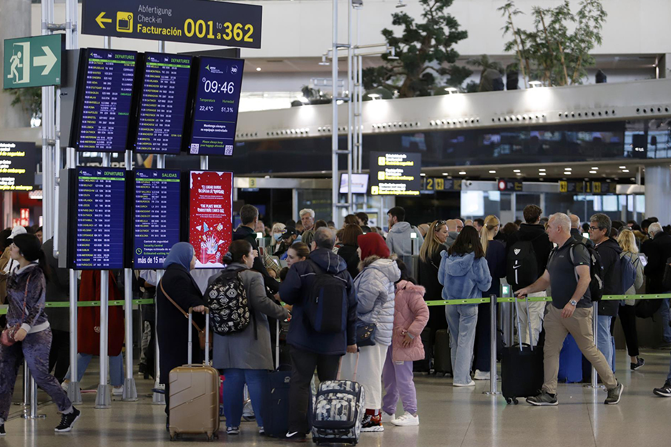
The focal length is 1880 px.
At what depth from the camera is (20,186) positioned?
3431 centimetres

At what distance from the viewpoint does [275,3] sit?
6668 centimetres

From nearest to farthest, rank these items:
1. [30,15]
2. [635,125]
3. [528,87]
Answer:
[635,125], [528,87], [30,15]

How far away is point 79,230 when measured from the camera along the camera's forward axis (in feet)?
49.8

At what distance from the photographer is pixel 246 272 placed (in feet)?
44.0

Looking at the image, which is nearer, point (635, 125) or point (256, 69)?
point (635, 125)

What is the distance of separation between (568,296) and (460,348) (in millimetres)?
2929

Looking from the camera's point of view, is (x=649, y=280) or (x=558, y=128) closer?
(x=649, y=280)

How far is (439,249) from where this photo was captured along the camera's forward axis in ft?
64.0

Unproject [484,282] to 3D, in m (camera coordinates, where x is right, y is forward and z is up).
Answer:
(1.42, 17.98, -0.57)

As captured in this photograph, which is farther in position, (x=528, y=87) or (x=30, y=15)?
(x=30, y=15)

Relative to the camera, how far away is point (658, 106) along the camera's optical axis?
3812 cm

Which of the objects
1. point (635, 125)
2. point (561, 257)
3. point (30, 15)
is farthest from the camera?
point (30, 15)

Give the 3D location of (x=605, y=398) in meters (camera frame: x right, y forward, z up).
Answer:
(2.42, 16.81, -1.57)

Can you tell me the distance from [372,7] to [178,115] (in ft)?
170

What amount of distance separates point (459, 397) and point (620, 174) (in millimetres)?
32298

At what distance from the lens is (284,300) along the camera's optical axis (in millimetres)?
12961

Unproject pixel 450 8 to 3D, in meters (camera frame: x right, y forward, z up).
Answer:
(4.05, 66.12, 7.59)

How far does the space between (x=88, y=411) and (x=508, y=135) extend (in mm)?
26975

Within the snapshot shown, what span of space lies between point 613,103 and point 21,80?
79.9 ft

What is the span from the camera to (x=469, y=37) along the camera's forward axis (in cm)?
6593

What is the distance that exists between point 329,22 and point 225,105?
51.4m

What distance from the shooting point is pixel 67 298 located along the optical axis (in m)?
16.6
